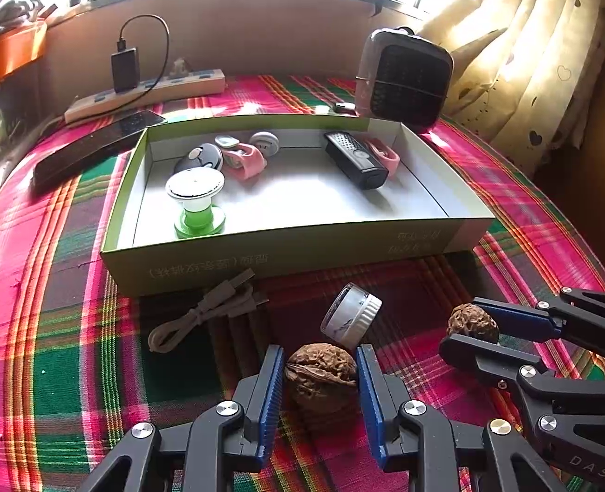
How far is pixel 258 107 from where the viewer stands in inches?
13.16

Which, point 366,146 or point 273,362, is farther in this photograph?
point 366,146

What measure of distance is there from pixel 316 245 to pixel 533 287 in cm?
19.6

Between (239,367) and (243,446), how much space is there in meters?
0.058

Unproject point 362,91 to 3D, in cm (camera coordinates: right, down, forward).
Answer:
(6.9, -19.1, 31.0)

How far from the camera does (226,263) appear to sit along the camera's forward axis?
13.5cm

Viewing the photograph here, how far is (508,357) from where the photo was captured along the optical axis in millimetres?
96

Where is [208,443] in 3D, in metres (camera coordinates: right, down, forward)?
(-0.025, 0.050, 0.058)

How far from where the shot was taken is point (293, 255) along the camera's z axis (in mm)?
145

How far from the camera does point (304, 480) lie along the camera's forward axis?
0.087m

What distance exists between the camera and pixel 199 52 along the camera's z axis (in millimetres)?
438

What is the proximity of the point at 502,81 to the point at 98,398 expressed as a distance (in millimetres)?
941

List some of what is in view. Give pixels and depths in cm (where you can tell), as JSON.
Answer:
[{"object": "coiled grey cable", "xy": [207, 313]}, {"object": "dark phone", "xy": [96, 146], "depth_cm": 22.9}, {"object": "black charger", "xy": [125, 69]}, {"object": "power strip", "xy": [147, 97], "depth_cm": 33.4}, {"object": "green cardboard box", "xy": [273, 253], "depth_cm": 13.9}, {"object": "small white-capped jar", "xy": [352, 313], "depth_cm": 11.8}]

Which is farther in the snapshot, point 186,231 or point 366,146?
point 366,146

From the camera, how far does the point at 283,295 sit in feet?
0.492

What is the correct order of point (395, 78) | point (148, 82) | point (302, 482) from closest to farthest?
point (302, 482), point (395, 78), point (148, 82)

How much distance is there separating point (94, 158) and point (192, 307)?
21.1 centimetres

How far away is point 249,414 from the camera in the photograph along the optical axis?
0.235ft
